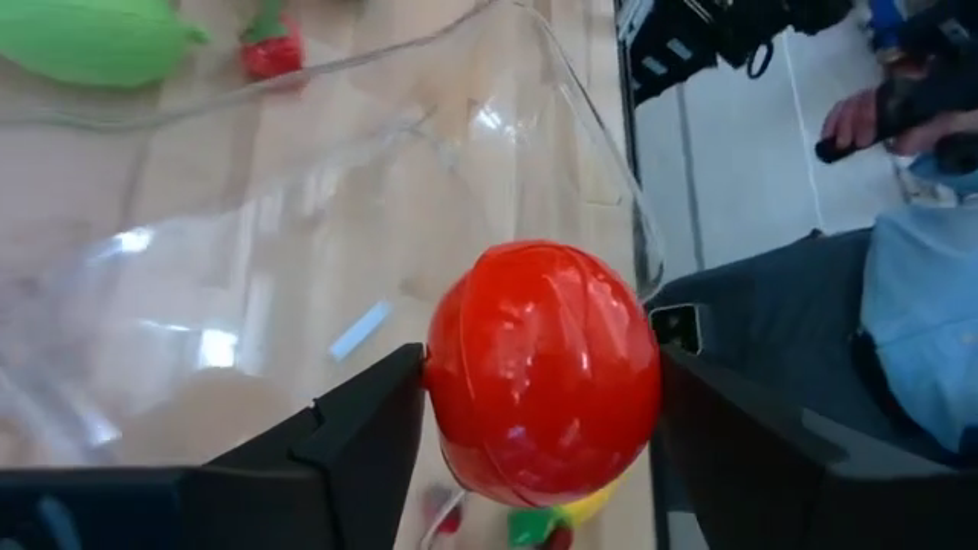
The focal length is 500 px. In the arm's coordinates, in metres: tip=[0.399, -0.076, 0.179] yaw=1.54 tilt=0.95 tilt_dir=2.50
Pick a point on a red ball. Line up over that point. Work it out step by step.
Red ball: at (543, 370)
Where the gripper would land: (538, 366)
Error right in the picture ~ -0.018 m
Error up in the picture ~ -0.006 m
Picture right, in the arm's axes = (cos(yaw), sin(yaw)) = (cos(1.54), sin(1.54)) = (0.031, 1.000)
Picture up, in the arm's axes = (-sin(yaw), cos(yaw)) = (-1.000, 0.031)
Move = error right * picture right + error up * picture up = -0.018 * (0.031, 1.000) + (-0.006) * (-1.000, 0.031) = (0.005, -0.018) m
Target = tip + move = (0.399, -0.076) + (0.005, -0.018) = (0.404, -0.094) m
Distance to move = sqrt(0.005**2 + (-0.018)**2) = 0.019 m
Lined up to begin with (within 0.02 m)? 0.019 < 0.02, so yes
